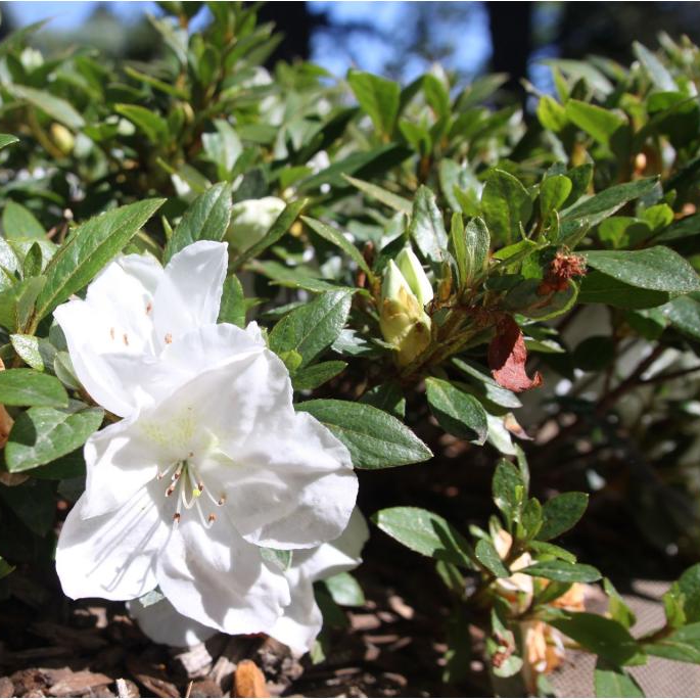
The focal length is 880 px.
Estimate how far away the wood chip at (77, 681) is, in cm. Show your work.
Edge pixels: (52, 683), (113, 683)
Real span ~ 1.9 cm
Span in pixels = 113 - 52 = 61 px
Depth = focal length * real span / span in pixels = 880 * 1.9 / 61 = 27.4 cm
